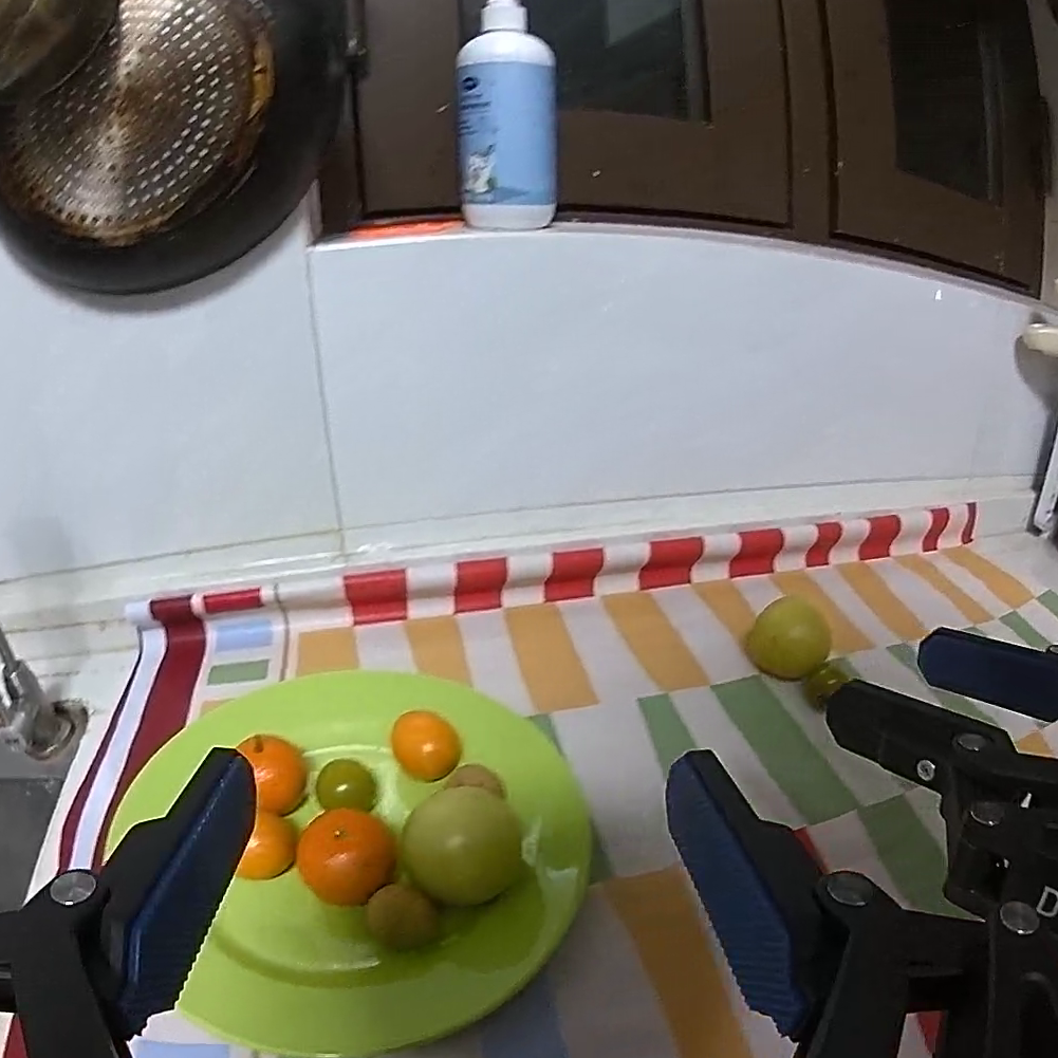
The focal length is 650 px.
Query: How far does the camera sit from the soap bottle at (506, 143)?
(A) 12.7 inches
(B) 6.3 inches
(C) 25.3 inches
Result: A
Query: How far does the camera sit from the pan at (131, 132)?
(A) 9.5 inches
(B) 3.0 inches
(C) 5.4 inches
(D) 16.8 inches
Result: A
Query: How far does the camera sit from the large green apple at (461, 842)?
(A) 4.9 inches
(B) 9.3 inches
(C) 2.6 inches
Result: B
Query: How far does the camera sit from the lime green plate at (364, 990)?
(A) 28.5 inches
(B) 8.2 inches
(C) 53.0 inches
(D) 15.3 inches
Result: B
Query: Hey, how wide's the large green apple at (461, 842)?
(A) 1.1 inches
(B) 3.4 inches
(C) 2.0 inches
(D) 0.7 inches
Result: C
